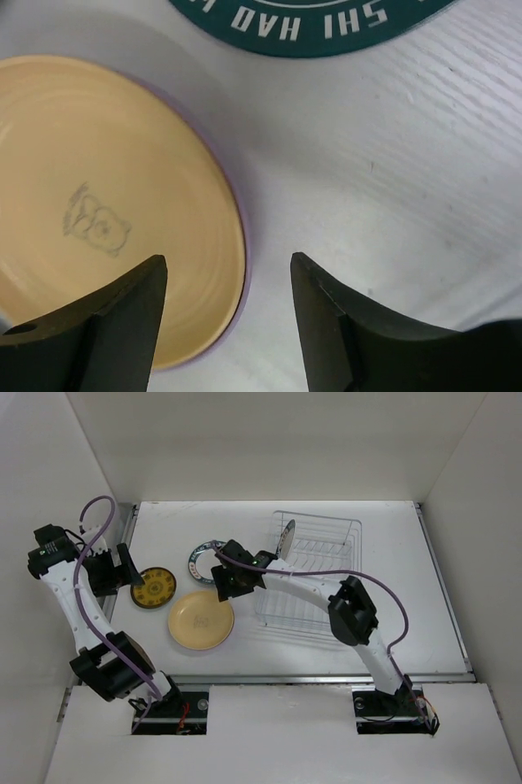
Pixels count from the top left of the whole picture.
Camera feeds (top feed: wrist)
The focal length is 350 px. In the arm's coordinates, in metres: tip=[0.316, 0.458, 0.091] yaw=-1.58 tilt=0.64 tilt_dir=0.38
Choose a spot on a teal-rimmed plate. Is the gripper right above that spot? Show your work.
Teal-rimmed plate: at (310, 22)
Going straight down, the gripper lands at: (248, 235)
Error right in the image ≈ 0.028 m
Error up in the image ≈ 0.096 m
Image right, in the arm's axes = (cos(yaw), sin(yaw)) = (cos(-1.58), sin(-1.58)) = (-0.009, -1.000)
Image up, in the arm's axes = (-sin(yaw), cos(yaw)) = (1.000, -0.009)
Move = error right * image right + error up * image up = 0.028 * (-0.009, -1.000) + 0.096 * (1.000, -0.009) = (0.096, -0.029) m
Goal = tip + move = (0.316, 0.458) + (0.096, -0.029) = (0.412, 0.429) m
Length of the move = sqrt(0.096^2 + (-0.029)^2) = 0.100 m
Lined up (within 0.02 m)? 0.100 >= 0.02, so no
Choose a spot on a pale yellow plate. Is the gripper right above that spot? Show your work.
Pale yellow plate: at (88, 213)
Going straight down, the gripper lands at: (248, 235)
Error right in the image ≈ -0.116 m
Error up in the image ≈ -0.002 m
Image right, in the arm's axes = (cos(yaw), sin(yaw)) = (cos(-1.58), sin(-1.58)) = (-0.009, -1.000)
Image up, in the arm's axes = (-sin(yaw), cos(yaw)) = (1.000, -0.009)
Move = error right * image right + error up * image up = -0.116 * (-0.009, -1.000) + (-0.002) * (1.000, -0.009) = (-0.001, 0.116) m
Goal = tip + move = (0.316, 0.458) + (-0.001, 0.116) = (0.315, 0.574) m
Length of the move = sqrt((-0.001)^2 + 0.116^2) = 0.116 m
Lined up (within 0.02 m)? 0.116 >= 0.02, so no
